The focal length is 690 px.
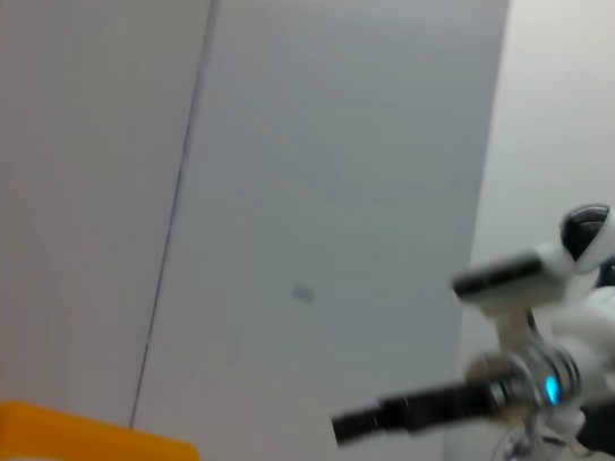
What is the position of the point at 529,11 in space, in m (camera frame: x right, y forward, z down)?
(0.758, 2.409, -0.749)

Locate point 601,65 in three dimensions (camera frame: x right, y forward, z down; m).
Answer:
(0.987, 2.371, -0.556)

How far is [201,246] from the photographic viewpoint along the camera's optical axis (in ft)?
3.055

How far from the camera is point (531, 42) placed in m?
2.391

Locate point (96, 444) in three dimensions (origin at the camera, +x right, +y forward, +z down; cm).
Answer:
(-17.3, 56.6, 17.6)

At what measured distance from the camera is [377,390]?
34.33 inches

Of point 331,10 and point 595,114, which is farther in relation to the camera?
point 595,114

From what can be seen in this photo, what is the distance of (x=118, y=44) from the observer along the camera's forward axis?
0.754m

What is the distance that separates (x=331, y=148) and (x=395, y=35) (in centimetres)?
17.5

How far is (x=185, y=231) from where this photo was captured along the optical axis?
937mm

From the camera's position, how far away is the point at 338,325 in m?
0.890

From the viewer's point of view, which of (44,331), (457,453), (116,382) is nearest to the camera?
(44,331)

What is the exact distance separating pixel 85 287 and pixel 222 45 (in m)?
0.398

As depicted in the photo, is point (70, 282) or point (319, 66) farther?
point (319, 66)

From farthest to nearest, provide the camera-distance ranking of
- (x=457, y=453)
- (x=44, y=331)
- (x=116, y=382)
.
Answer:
(x=457, y=453), (x=116, y=382), (x=44, y=331)

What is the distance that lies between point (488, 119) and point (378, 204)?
177 millimetres

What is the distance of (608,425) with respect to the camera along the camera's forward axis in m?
1.899

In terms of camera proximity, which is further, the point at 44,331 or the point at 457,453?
the point at 457,453

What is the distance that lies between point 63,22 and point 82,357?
360mm

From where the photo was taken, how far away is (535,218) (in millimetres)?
2418

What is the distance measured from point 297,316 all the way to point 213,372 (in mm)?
134

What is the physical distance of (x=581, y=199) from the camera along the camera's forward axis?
2399 mm

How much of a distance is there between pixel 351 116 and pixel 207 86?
204 millimetres
